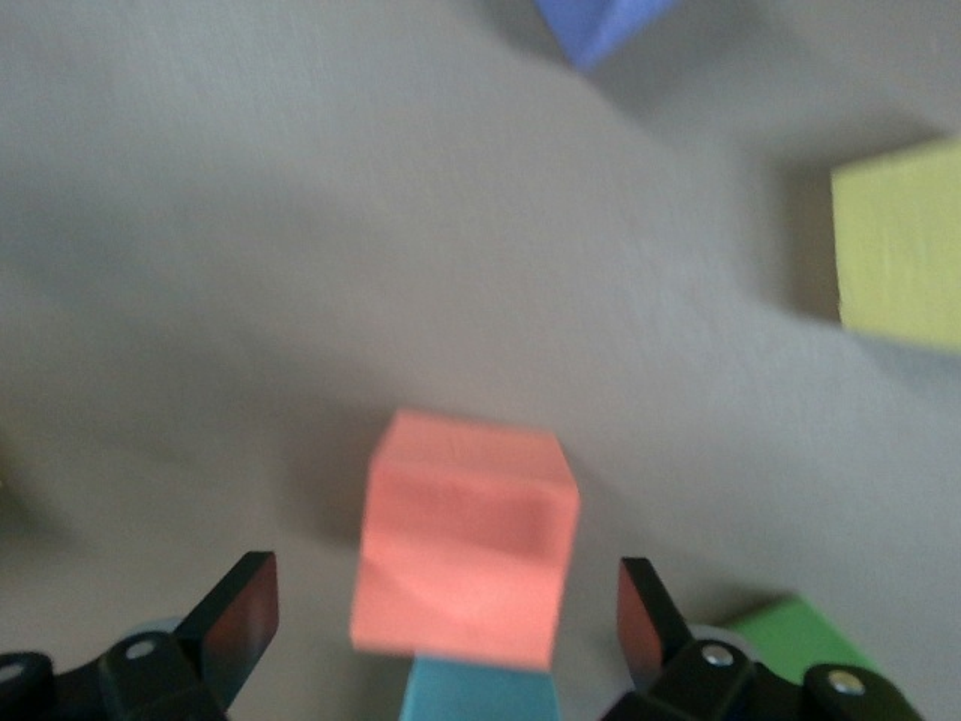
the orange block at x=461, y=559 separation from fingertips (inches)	0.4
